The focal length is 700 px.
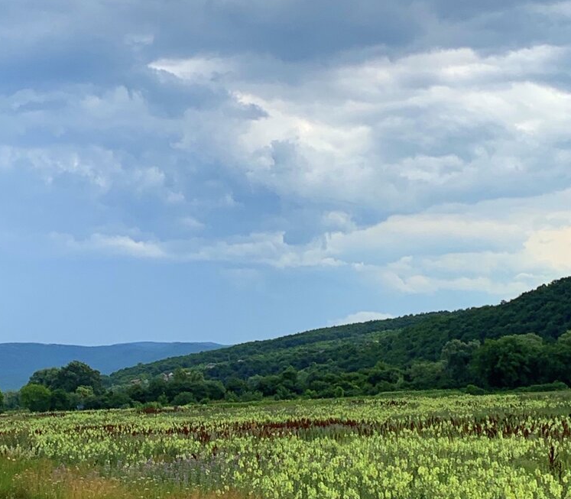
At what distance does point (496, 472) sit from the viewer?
49.8ft

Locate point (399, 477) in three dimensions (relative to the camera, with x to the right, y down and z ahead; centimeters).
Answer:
(224, 456, 1425)

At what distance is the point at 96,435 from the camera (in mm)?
32355

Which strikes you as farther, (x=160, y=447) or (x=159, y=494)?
(x=160, y=447)

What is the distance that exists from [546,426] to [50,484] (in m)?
18.2

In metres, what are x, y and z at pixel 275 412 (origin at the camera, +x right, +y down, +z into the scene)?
(-0.79, 11.88, 51.23)

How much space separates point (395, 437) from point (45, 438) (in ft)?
52.9

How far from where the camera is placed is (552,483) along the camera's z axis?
12126 mm

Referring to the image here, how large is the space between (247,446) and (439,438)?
6.46 meters

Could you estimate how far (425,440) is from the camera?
22767 millimetres

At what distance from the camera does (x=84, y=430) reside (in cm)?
3763

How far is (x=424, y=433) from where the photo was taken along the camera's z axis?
27782 millimetres

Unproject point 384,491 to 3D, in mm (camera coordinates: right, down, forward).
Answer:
(1853, 4617, 13595)

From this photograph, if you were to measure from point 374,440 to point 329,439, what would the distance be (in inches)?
93.5

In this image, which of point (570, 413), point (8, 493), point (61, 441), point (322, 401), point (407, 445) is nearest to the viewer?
point (8, 493)

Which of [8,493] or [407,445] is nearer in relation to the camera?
[8,493]

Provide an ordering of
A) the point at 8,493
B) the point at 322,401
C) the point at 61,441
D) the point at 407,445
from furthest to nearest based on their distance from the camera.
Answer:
1. the point at 322,401
2. the point at 61,441
3. the point at 407,445
4. the point at 8,493

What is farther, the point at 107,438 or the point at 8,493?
the point at 107,438

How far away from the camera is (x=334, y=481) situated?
15005 millimetres

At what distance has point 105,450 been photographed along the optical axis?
2456 cm

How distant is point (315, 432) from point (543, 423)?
8972 millimetres

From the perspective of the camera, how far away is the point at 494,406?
46.6 meters

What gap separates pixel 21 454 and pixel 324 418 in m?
19.5
